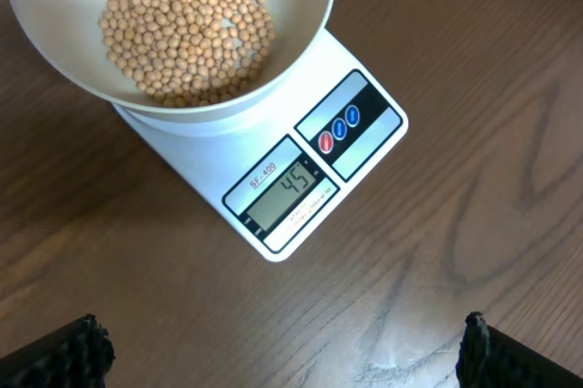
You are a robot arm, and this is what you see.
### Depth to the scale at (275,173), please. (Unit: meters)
around 0.274 meters

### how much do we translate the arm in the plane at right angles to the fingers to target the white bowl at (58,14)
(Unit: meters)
left by 0.130 meters and up by 0.074 meters

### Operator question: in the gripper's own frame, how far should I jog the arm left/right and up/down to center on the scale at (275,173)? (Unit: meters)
left by 0.008 meters and down by 0.027 meters

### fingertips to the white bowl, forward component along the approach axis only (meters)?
around 0.173 meters

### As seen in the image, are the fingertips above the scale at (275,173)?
no

